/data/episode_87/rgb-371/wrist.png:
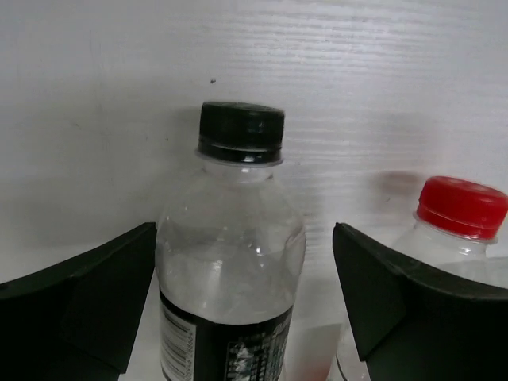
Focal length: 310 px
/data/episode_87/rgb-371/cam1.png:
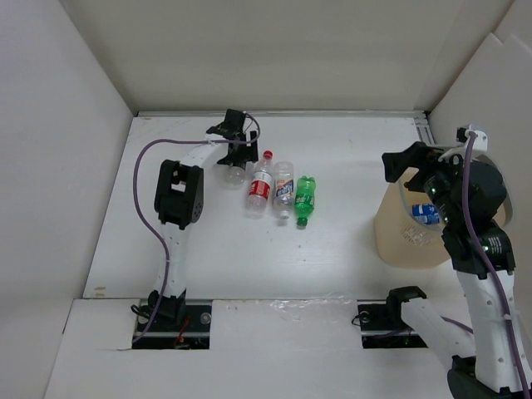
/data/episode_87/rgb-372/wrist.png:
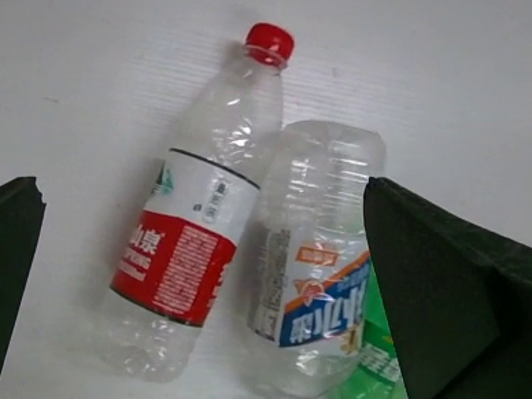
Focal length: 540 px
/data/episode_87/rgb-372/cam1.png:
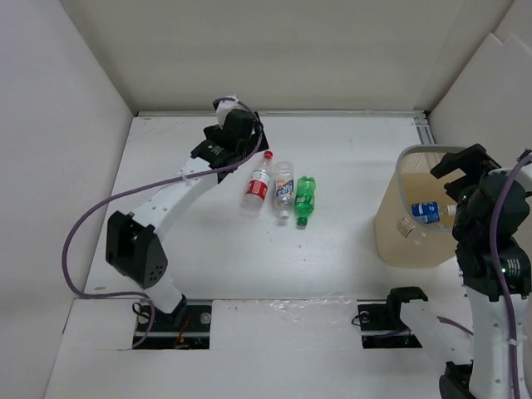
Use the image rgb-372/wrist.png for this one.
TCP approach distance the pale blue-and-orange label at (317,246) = 66 millimetres.
